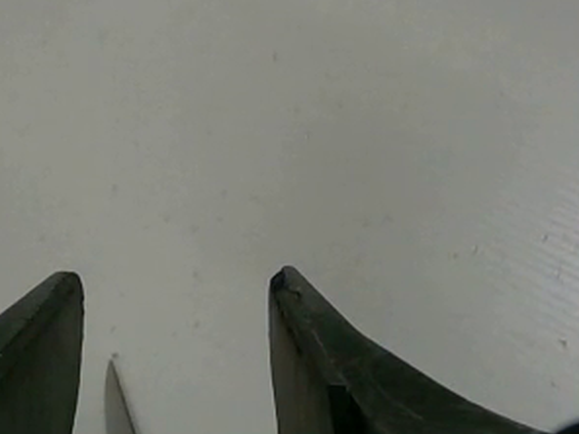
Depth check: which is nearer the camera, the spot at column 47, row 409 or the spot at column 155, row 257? spot at column 47, row 409
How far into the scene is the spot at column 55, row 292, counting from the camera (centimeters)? 12.7
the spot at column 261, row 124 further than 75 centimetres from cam no
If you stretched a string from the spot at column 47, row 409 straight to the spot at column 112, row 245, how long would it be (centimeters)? 23.0
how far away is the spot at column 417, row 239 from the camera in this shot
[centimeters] 30.6
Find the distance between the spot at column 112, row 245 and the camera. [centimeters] 33.3
